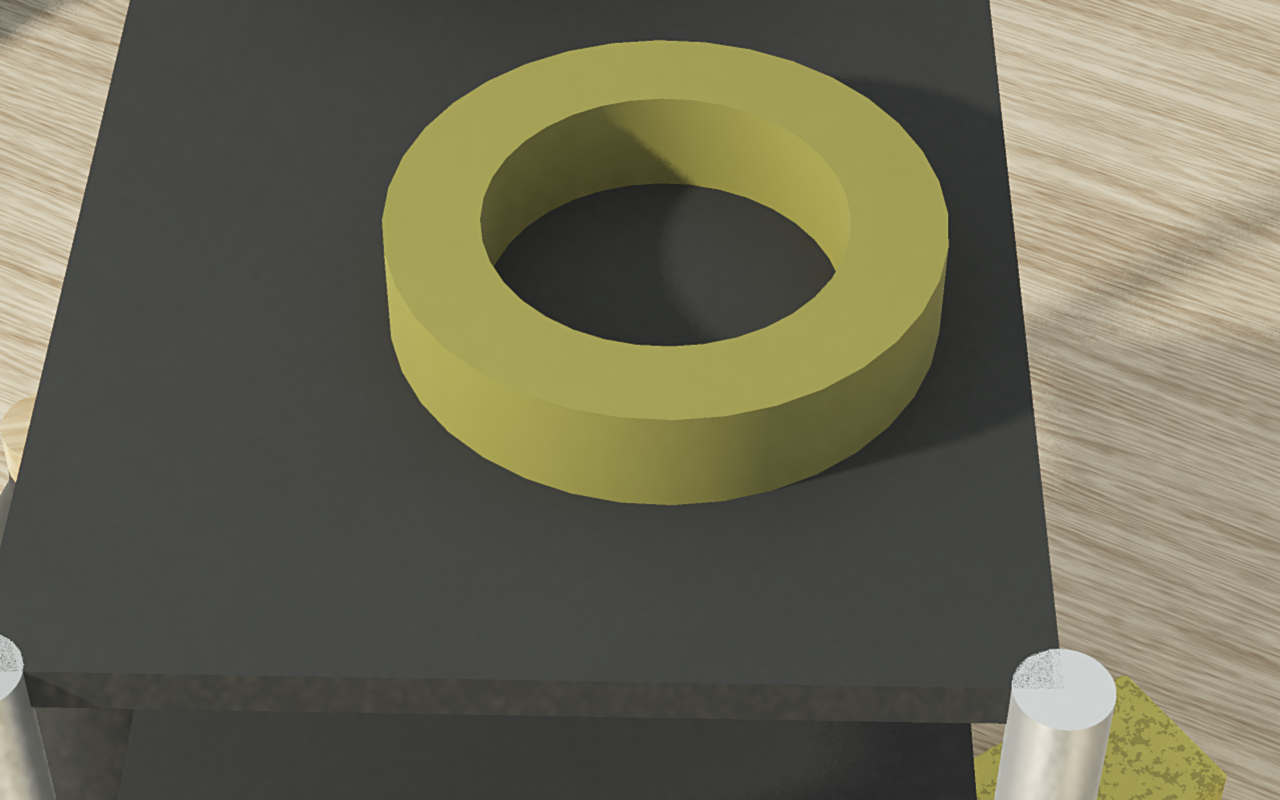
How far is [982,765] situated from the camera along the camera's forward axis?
1142mm

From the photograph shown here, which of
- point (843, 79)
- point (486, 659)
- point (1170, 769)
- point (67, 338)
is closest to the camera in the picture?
point (486, 659)

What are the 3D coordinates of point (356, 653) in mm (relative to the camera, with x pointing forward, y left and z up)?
(534, 53, -47)

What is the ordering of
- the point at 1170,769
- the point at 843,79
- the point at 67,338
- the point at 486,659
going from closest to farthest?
the point at 486,659
the point at 67,338
the point at 843,79
the point at 1170,769

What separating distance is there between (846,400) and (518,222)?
95 millimetres

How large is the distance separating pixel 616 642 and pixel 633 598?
1.1cm

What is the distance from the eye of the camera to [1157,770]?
114.1 cm

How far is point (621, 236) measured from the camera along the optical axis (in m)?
0.616

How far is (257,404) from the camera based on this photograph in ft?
1.902

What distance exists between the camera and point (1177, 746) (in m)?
1.149

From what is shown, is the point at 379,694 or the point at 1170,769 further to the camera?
the point at 1170,769

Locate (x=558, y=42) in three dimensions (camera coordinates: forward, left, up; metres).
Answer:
(0.663, 0.019, 0.083)

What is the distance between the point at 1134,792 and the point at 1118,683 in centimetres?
5.5

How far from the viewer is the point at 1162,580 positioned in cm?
126.3

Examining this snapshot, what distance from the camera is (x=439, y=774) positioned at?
26.74 inches

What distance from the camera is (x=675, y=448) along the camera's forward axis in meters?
0.549

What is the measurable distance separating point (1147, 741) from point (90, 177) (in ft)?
2.111

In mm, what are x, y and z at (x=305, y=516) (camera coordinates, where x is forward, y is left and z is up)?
(558, 66, -23)

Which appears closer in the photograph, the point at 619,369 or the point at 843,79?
the point at 619,369

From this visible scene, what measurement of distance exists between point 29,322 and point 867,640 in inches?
35.82

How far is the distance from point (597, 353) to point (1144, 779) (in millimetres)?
639

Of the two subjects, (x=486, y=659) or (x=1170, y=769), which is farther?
(x=1170, y=769)

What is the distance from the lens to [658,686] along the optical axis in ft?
1.739
